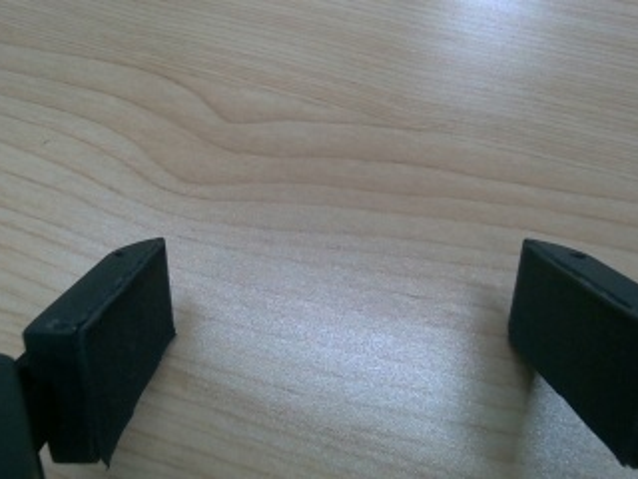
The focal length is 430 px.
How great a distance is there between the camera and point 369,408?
9.6cm

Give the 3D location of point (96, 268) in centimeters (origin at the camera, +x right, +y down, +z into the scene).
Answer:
(-3.9, 0.5, 7.4)

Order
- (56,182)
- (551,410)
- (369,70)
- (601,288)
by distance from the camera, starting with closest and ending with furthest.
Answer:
1. (601,288)
2. (551,410)
3. (56,182)
4. (369,70)

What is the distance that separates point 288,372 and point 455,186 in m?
0.07

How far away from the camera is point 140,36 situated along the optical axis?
0.15m

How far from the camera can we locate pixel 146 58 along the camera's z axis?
145 mm

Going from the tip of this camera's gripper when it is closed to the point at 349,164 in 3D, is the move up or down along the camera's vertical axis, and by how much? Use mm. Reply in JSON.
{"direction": "up", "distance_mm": 28}

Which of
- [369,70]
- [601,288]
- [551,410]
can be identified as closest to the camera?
[601,288]

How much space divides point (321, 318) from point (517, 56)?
0.377 ft

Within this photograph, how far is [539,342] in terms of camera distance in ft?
0.27

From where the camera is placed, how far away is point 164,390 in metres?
0.10

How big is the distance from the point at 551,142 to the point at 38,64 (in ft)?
0.55

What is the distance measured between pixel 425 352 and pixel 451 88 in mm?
87

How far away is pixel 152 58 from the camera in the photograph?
14.5 cm

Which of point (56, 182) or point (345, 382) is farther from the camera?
point (56, 182)

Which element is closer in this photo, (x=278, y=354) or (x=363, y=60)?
(x=278, y=354)

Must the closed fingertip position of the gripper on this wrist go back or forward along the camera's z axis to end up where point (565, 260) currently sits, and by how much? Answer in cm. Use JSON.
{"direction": "back", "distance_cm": 3.4}

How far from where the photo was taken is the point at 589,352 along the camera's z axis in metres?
0.07

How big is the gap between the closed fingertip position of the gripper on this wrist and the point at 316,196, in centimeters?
2.1

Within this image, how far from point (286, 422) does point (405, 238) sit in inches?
2.15

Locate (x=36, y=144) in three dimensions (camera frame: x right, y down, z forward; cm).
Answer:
(-8.5, -2.8, 12.6)

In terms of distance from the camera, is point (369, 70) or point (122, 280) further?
point (369, 70)

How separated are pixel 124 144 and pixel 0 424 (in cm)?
9.8

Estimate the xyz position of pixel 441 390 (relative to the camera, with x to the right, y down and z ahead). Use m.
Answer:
(0.027, 0.034, 0.098)

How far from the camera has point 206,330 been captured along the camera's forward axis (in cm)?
10.2

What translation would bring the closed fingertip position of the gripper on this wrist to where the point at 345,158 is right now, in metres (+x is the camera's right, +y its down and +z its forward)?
(0.003, -0.030, 0.015)

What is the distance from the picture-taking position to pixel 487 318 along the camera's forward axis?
10.7 cm
